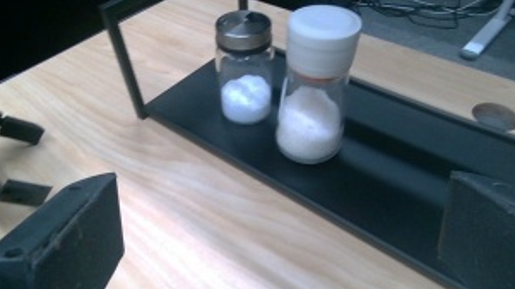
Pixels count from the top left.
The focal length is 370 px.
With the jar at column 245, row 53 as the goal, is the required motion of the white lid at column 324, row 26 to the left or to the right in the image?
left
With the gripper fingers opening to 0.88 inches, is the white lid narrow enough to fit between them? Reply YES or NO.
NO
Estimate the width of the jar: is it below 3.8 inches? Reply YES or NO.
YES
